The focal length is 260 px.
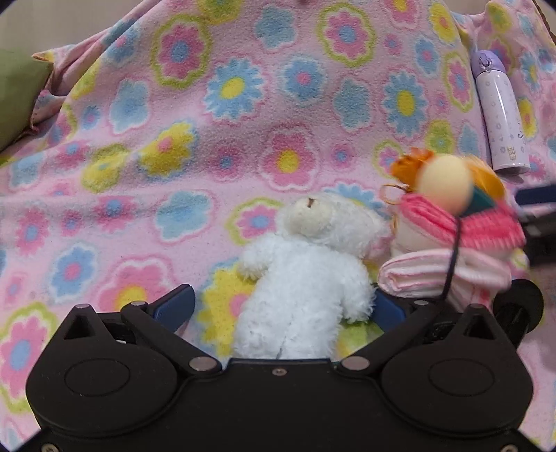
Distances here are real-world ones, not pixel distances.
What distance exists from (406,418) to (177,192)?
0.21m

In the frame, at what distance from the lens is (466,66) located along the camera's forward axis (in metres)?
0.23

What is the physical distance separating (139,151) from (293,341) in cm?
20.9

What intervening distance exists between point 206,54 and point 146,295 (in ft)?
0.75

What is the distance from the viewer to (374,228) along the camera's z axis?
138 mm

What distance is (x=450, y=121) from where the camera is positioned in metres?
0.25

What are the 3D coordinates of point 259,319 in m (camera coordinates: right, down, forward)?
(-0.009, 0.040, 0.108)

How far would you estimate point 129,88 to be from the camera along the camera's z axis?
21.3 centimetres

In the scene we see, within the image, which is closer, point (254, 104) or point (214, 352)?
point (214, 352)

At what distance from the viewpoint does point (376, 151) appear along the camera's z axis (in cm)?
25.1

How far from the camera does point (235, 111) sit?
0.22 meters

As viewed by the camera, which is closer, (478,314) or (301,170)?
(478,314)

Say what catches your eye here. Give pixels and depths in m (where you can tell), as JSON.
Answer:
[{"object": "black band", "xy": [455, 250]}, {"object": "white fluffy plush bear", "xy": [306, 271], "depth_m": 0.120}, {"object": "pink flower-patterned fleece blanket", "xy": [209, 139], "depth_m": 0.215}]

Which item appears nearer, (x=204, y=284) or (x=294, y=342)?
(x=294, y=342)

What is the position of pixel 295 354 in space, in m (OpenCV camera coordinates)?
(0.006, 0.053, 0.098)

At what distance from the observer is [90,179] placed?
0.19 metres

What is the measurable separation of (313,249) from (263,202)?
9.0 cm

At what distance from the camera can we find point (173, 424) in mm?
39
